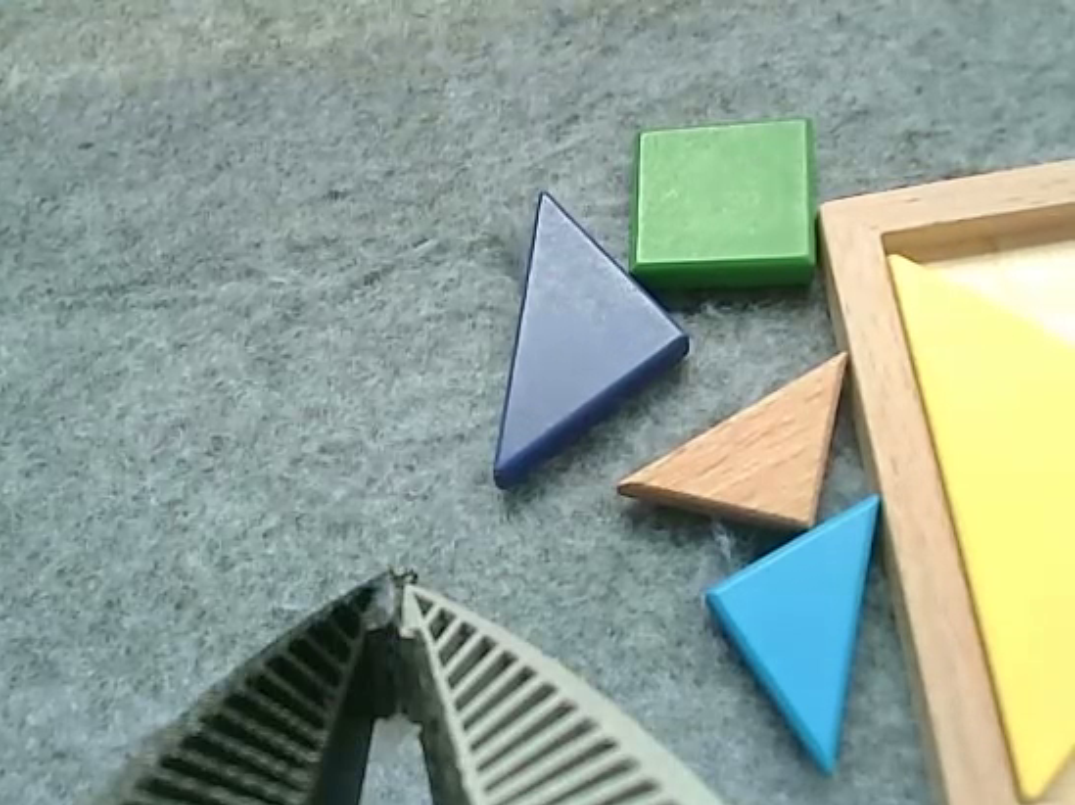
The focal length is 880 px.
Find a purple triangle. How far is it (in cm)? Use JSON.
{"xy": [576, 339], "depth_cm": 17.3}
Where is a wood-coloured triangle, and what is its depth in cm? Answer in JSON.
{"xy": [752, 465], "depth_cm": 15.6}
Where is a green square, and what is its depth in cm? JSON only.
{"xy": [723, 196], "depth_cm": 17.5}
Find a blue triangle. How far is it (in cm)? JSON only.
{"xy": [805, 614], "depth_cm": 14.6}
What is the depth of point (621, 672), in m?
0.159
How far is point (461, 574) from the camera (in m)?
0.172
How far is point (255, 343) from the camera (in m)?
0.203
